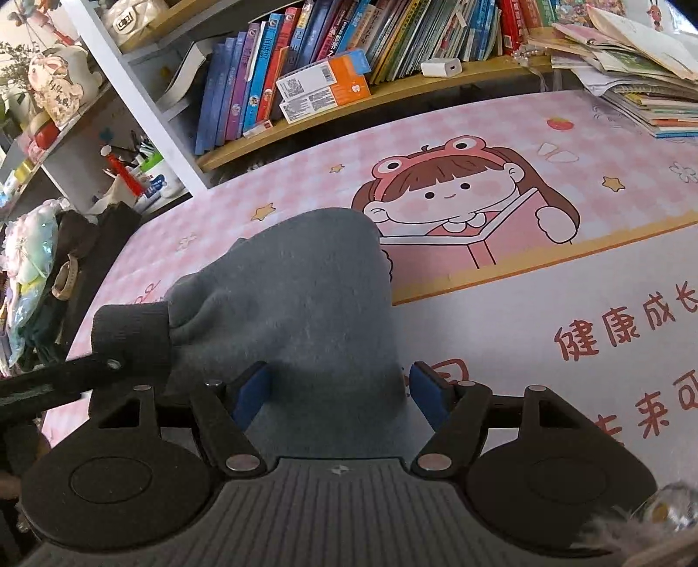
How far away from the viewer does the pink checked table mat located at [545, 305] sit? Give it in cm.
Answer:
It's roughly 18.4 cm from the lens.
What's the distance to the spot at pixel [353, 42] from the camera position? Give it in cm.
Answer:
Its depth is about 42.3 cm.
